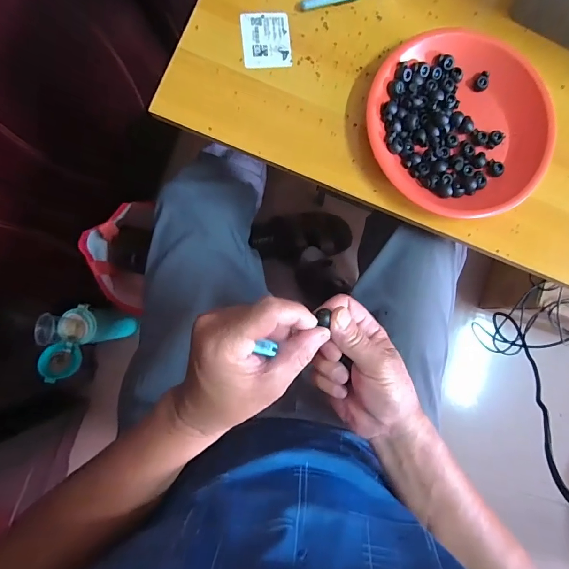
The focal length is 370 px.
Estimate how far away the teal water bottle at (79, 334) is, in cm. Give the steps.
Edge pixels: (43, 380), (136, 318)
Actual size ≈ 20.1 cm
Size in the image = √((136 − 43)² + (380 − 318)²) = 112 px
Distance = focal length × actual size / size in the image = 370 × 20.1 / 112 = 66.4 cm
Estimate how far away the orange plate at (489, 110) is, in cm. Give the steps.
Edge pixels: (365, 123), (555, 123)
Actual size ≈ 20.0 cm
Size in the image = 555 − 365 = 190 px
Distance = focal length × actual size / size in the image = 370 × 20.0 / 190 = 38.9 cm
